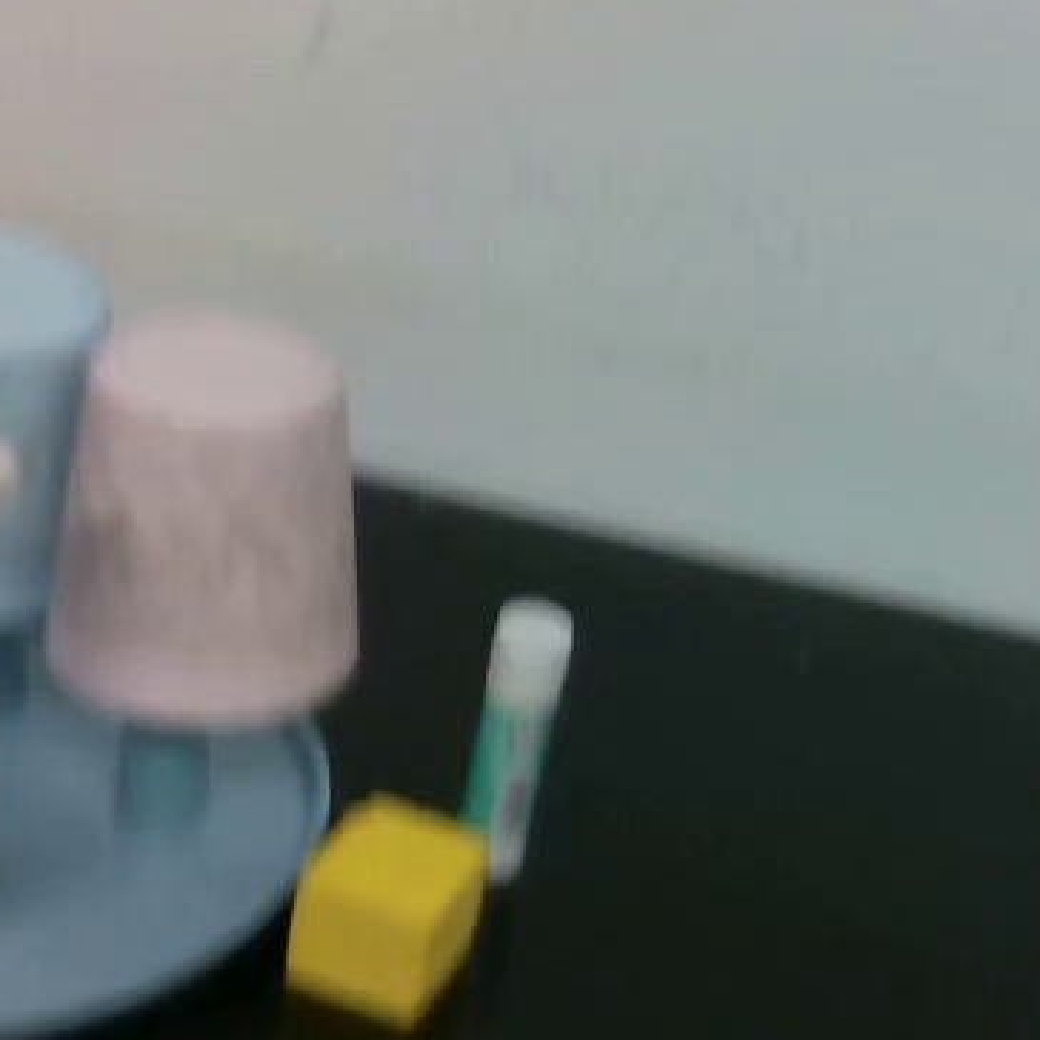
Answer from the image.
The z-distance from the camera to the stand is 394 mm.
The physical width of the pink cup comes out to 60 mm.
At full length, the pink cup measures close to 92 mm.
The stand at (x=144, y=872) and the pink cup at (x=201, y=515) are 93 mm apart.
